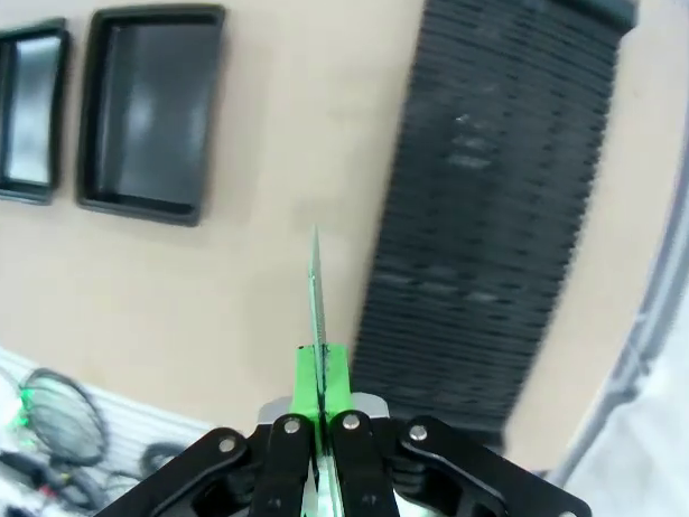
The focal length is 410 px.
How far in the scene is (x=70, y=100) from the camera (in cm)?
32.1

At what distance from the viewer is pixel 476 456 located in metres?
0.087

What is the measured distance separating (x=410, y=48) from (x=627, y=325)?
36.2 cm

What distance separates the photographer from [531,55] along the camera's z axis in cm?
27.7

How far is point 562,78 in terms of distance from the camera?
281mm

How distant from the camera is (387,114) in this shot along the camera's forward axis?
1.050ft

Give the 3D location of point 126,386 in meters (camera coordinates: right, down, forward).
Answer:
(-0.265, 0.154, 0.425)

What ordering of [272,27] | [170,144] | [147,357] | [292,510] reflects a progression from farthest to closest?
[147,357]
[170,144]
[272,27]
[292,510]

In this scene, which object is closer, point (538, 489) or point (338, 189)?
point (538, 489)

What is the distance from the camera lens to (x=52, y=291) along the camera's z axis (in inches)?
15.37

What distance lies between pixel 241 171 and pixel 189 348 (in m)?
0.195

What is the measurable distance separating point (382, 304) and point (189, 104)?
0.804 feet

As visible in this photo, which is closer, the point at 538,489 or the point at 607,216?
the point at 538,489

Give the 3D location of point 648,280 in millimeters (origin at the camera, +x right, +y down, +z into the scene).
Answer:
(327, 21, 349)

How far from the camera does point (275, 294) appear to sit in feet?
1.228

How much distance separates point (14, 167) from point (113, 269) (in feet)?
0.597

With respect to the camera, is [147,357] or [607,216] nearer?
[607,216]

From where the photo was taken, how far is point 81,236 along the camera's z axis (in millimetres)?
367

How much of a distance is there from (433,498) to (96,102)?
396 mm

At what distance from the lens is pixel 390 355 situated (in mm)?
364

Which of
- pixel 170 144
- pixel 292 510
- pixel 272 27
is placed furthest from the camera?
pixel 170 144

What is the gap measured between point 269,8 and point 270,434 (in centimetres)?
32.9

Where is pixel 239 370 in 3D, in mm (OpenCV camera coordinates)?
(-110, 117, 404)
